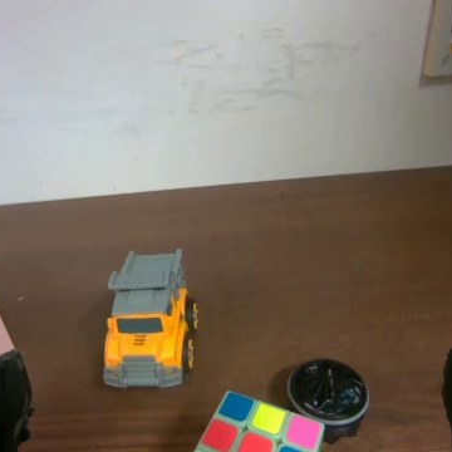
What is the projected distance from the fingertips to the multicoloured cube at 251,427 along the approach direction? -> 8 cm ahead.
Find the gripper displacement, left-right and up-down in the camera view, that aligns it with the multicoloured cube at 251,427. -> 1 cm to the right and 11 cm down to line up with the multicoloured cube at 251,427.
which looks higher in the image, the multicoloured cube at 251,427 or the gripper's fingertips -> The gripper's fingertips are higher in the image.
